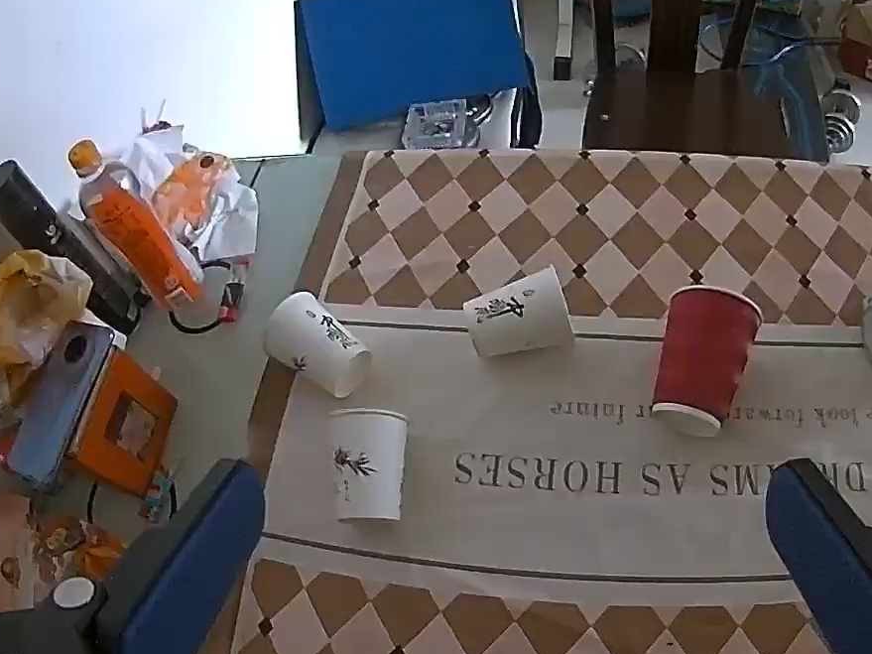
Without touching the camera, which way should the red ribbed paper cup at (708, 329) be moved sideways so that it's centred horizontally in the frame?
Left.

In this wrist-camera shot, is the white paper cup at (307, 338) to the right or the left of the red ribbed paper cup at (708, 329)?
Left.

